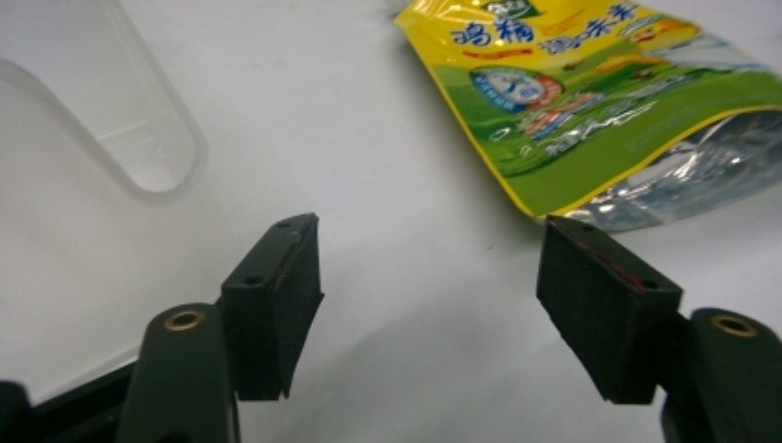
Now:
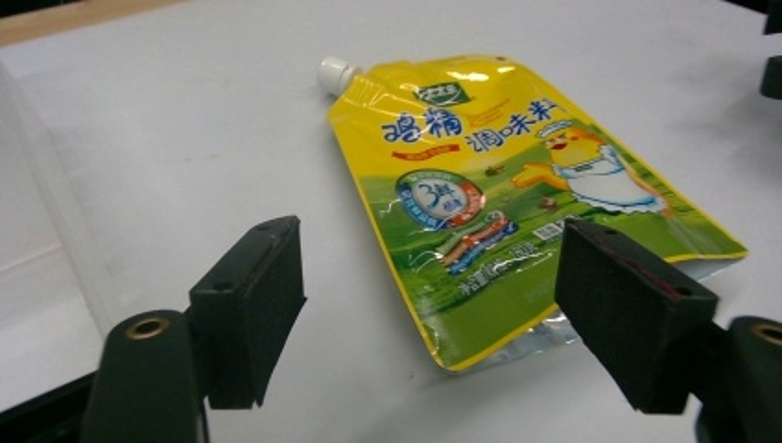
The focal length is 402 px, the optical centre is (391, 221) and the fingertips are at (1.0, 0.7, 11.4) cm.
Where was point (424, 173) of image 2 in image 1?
[498, 68]
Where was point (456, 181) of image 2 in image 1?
[532, 75]
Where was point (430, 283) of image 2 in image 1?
[512, 150]
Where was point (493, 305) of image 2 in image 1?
[586, 160]
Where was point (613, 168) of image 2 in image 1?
[715, 43]
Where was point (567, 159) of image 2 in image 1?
[658, 44]
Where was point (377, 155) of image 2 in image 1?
[448, 53]
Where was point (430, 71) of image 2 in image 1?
out of view
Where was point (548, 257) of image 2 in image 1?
[648, 109]
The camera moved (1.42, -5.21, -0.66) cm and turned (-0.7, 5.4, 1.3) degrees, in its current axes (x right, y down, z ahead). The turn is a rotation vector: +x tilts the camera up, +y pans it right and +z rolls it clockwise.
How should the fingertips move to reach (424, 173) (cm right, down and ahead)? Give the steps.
Match in image 1: (498, 68)
Lens distortion: small
Corrected for the turn = (498, 68) rotated by (0.7, -5.4, -1.3) degrees = (455, 64)
Shift in y = 64 - 173 = -109 px
Pixels from centre = 64 - 221 = -157 px
Depth = (focal length · move down - pixels from centre · move ahead) / shift = (402 · (-5.21) - (-157) · (-0.66)) / (-109) = (-2094.42 - 103.62) / (-109) = -2198.04 / (-109) = 20.2 cm
Right of the camera = (x - centre x) · depth / focal length = (424 - 391) · 20.2 / 402 = 1.7 cm
Down from the camera = (y - centre y) · depth / focal length = (173 - 221) · 20.2 / 402 = -2.4 cm
Offset = (right, down, depth) - fingertips = (1.7, -2.4, 20.2) - (1.0, 0.7, 11.4) = (0.7, -3.1, 8.8) cm
Between the fingers? no
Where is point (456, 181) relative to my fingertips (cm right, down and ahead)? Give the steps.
Match in image 1: (532, 75)
Lens distortion: small
Corrected for the turn = (532, 75) rotated by (0.7, -5.4, -1.3) degrees = (488, 71)
Shift in y = 71 - 181 = -110 px
Pixels from centre = 71 - 221 = -150 px
Depth = (focal length · move down - pixels from centre · move ahead) / shift = (402 · (-5.21) - (-150) · (-0.66)) / (-110) = (-2094.42 - 99) / (-110) = -2193.42 / (-110) = 19.9 cm
Right of the camera = (x - centre x) · depth / focal length = (456 - 391) · 19.9 / 402 = 3.2 cm
Down from the camera = (y - centre y) · depth / focal length = (181 - 221) · 19.9 / 402 = -2.0 cm
Offset = (right, down, depth) - fingertips = (3.2, -2.0, 19.9) - (1.0, 0.7, 11.4) = (2.2, -2.7, 8.5) cm
Between the fingers? no
